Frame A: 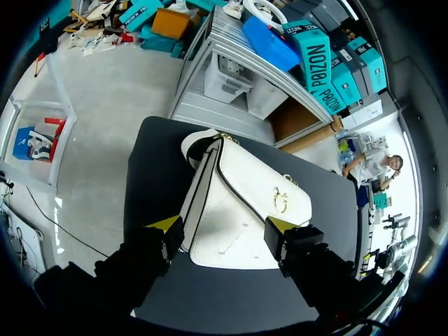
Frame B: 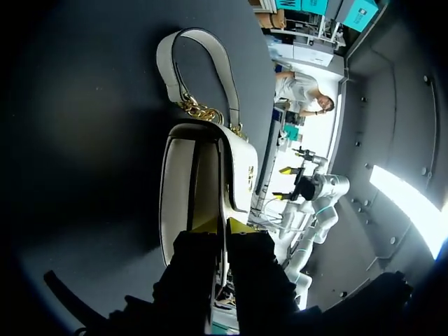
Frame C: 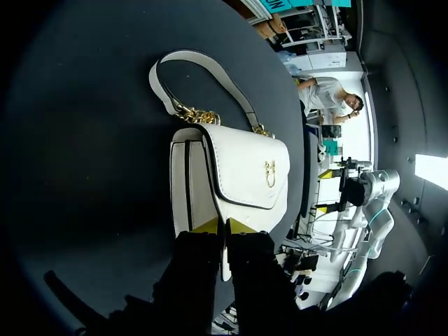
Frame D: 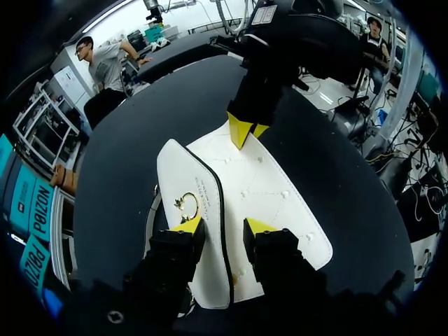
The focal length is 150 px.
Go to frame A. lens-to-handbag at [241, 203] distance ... 14 centimeters.
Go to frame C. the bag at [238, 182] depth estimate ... 11 centimeters.
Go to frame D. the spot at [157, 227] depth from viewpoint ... 19 centimeters.
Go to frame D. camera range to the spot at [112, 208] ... 23 centimeters.
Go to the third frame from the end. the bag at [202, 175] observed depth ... 10 centimeters.
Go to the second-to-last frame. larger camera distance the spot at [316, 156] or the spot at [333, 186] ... The spot at [333, 186].
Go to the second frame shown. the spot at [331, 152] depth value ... 376 centimeters.
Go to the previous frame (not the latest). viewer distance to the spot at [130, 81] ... 9 centimeters.
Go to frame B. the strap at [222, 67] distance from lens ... 15 centimeters.
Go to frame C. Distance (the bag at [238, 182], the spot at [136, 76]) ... 13 centimeters.
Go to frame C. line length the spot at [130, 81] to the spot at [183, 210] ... 12 centimeters.
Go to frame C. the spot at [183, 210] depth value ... 12 centimeters.
